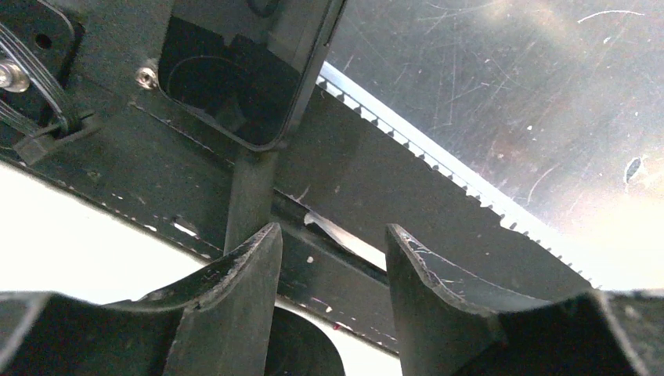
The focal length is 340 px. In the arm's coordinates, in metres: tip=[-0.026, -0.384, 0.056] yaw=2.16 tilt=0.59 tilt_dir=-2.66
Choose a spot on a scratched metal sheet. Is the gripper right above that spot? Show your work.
Scratched metal sheet: at (521, 78)
Where the gripper would land: (324, 199)
Offset right in the image ≈ 0.105 m
Offset up in the image ≈ 0.065 m
Image right, in the arm's axes = (cos(yaw), sin(yaw)) = (cos(2.16), sin(2.16)) = (-0.556, 0.831)
Image up, in the arm's axes = (-sin(yaw), cos(yaw)) = (-0.831, -0.556)
Move = offset right · image right + offset up · image up = 0.105 · (-0.556, 0.831) + 0.065 · (-0.831, -0.556) = (-0.112, 0.051) m
Target = tip + move = (-0.026, -0.384) + (-0.112, 0.051) = (-0.138, -0.333) m
Length of the move = √((-0.112)² + 0.051²) = 0.123 m
Lined up (within 0.02 m)? 0.123 ≥ 0.02, so no
